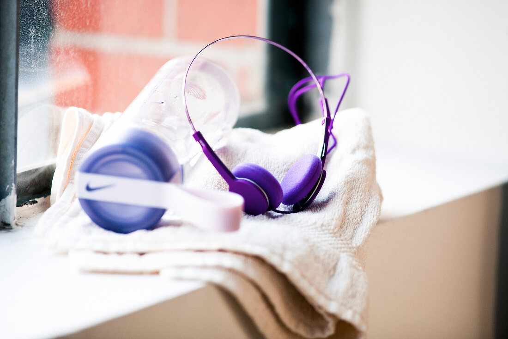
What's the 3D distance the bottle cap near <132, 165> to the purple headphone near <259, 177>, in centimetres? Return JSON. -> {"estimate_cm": 11.2}
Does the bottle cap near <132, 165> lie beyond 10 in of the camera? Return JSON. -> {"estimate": true}
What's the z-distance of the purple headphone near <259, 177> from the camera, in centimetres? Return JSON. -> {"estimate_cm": 59.4}
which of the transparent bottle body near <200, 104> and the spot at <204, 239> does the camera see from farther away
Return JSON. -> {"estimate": "transparent bottle body near <200, 104>"}
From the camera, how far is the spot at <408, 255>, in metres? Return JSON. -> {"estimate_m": 0.744}
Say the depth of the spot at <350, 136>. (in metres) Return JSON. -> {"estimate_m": 0.721}
